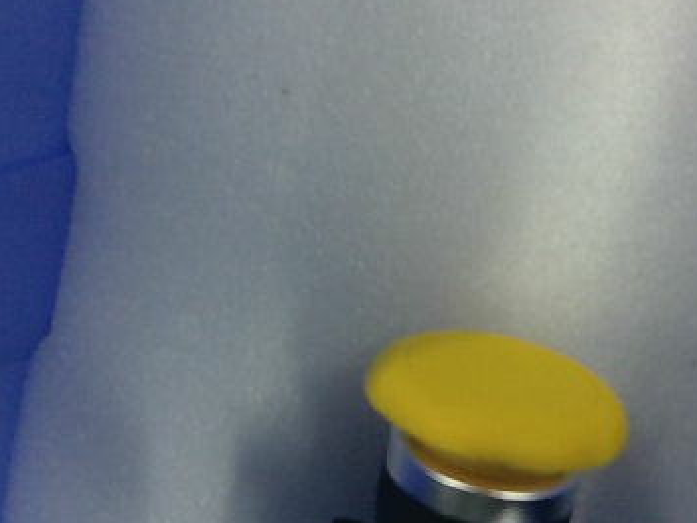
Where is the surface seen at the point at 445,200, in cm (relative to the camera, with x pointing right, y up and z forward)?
(1.6, 1.0, 15.1)

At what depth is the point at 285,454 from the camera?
0.163 m

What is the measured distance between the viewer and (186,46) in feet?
0.488

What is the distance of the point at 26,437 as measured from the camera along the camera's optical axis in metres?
0.166

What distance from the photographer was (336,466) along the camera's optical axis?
0.162 meters

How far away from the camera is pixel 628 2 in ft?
0.466

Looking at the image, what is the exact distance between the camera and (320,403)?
16.0 cm

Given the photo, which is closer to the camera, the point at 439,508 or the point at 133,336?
the point at 439,508

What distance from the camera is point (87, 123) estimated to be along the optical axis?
153mm

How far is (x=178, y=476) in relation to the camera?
0.165 m

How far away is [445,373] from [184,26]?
6.9 centimetres

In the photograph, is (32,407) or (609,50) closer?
(609,50)

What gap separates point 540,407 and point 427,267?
0.106ft

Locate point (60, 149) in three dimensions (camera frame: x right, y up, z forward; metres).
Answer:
(-0.047, 0.018, 0.151)

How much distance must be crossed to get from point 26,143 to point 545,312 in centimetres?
8.7

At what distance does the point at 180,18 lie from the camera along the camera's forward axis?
0.485ft

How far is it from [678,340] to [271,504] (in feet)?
0.250

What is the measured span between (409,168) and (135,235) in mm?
47

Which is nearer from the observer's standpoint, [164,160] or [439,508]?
[439,508]

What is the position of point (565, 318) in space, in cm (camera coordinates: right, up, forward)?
(3.7, -1.0, 15.3)

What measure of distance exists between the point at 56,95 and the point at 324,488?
8.0 cm
